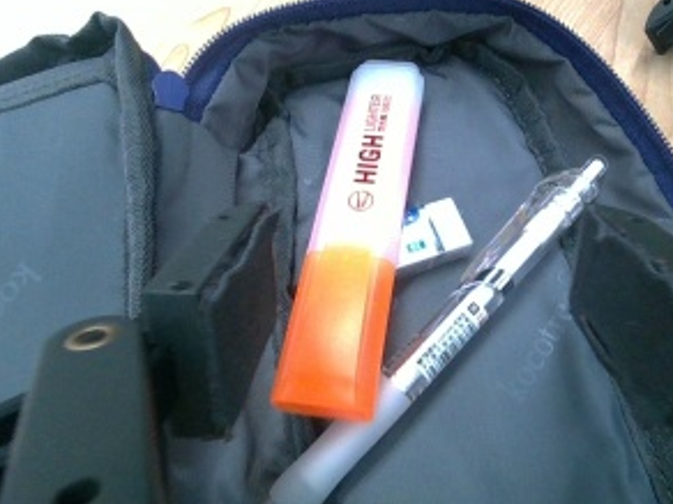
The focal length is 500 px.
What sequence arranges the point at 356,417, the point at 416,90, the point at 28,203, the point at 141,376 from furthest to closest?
the point at 416,90, the point at 28,203, the point at 356,417, the point at 141,376

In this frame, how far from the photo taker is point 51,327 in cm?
12.7

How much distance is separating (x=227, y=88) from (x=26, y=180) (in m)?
0.06

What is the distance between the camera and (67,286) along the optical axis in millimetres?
130

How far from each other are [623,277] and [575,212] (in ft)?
0.22

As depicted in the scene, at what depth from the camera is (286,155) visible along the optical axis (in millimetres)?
175

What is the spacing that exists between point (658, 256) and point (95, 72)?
15.0cm

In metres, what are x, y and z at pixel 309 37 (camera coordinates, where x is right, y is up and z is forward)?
(-0.008, 0.071, 0.167)

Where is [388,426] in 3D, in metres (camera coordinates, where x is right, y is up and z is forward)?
(0.013, -0.044, 0.125)

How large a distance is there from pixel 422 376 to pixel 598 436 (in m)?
0.05

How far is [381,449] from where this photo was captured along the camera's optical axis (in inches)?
5.31

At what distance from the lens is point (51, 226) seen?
13.7cm

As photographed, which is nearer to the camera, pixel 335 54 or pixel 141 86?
pixel 141 86

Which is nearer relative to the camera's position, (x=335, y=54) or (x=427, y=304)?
(x=427, y=304)

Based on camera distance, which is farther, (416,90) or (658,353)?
(416,90)

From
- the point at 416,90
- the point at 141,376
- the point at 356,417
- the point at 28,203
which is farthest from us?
the point at 416,90

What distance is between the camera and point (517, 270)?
0.14 m

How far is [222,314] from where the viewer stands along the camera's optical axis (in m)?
0.08

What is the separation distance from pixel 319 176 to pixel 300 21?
4.9cm

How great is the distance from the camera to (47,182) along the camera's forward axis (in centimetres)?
14.2

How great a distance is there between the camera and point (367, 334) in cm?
12.1

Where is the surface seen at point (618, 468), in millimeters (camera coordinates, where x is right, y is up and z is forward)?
(75, -58, 125)
